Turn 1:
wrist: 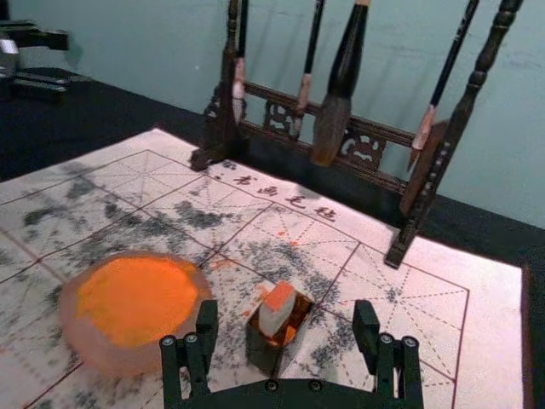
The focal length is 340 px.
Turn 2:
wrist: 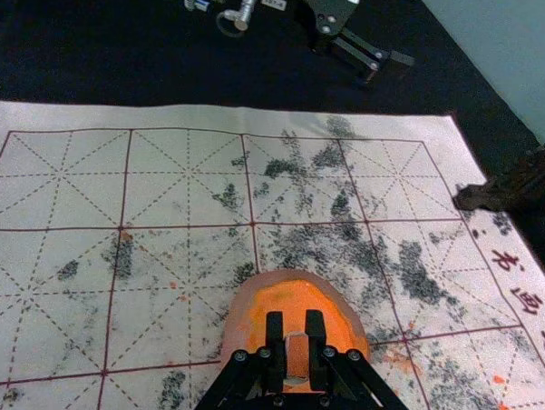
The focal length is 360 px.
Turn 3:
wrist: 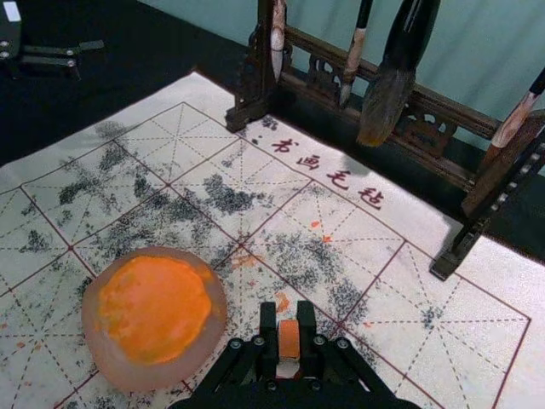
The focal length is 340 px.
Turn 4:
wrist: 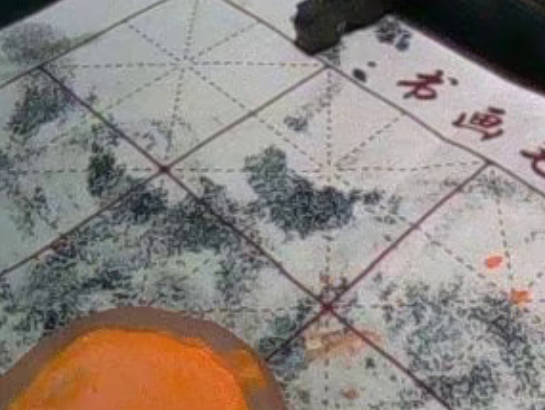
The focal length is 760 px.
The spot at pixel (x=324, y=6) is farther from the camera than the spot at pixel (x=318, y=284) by 7.5 centimetres.
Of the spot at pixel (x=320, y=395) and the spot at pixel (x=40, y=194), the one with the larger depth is the spot at pixel (x=40, y=194).
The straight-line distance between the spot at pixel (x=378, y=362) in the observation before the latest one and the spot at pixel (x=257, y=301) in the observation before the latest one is 9.2 centimetres.
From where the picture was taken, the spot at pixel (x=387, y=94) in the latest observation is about 35.1 centimetres away.
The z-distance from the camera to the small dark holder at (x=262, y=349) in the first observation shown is 19.2 centimetres.
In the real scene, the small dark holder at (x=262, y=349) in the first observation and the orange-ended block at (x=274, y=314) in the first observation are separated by 4.3 centimetres, point to point.
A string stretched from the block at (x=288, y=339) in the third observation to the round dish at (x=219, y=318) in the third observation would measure 9.0 centimetres.
